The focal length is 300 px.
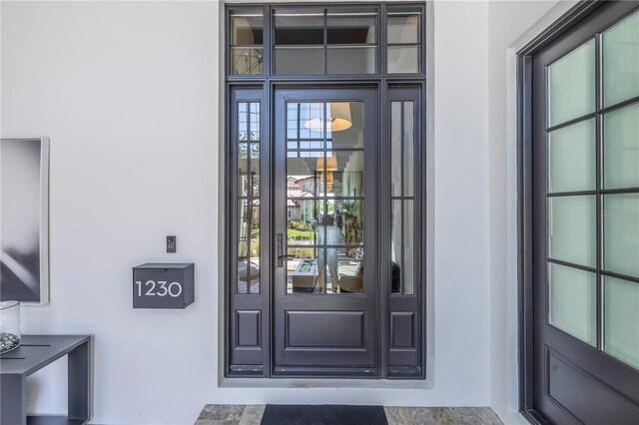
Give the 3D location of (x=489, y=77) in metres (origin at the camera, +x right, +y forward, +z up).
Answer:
(1.12, 2.01, 0.89)

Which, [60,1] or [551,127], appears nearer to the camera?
[551,127]

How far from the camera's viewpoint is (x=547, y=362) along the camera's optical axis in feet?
5.41

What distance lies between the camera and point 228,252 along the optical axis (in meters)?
2.14

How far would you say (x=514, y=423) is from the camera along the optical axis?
1.75 metres

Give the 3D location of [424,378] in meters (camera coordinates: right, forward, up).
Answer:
(0.72, 2.09, -1.14)

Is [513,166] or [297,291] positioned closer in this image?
[513,166]

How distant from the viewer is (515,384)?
1783mm

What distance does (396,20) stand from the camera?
2129 mm

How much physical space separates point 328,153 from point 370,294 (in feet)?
3.41

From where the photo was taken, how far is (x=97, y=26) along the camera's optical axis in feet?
6.79

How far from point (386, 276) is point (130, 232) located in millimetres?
1777

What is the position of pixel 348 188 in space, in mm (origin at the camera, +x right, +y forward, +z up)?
(207, 2143, 172)

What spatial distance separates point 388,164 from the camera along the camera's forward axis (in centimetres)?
210

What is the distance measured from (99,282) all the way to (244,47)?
192 cm

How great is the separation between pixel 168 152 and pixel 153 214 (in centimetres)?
44

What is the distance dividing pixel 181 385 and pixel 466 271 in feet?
6.75

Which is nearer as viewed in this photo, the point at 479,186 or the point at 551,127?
the point at 551,127

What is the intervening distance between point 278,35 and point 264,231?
1.40m

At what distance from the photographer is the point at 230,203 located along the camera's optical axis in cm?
214

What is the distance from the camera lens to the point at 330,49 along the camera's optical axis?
2.14 m
